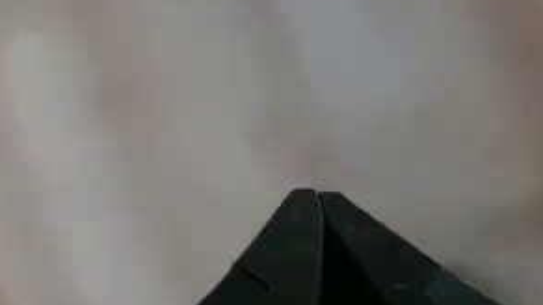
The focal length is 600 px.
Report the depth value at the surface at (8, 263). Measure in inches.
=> 12.3 in
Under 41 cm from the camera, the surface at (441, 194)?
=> Yep
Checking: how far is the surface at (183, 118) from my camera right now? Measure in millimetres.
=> 289 mm
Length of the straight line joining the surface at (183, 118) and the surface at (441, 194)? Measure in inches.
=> 4.9 in
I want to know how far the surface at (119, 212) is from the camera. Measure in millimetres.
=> 298 mm
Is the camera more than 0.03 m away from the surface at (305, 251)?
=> Yep
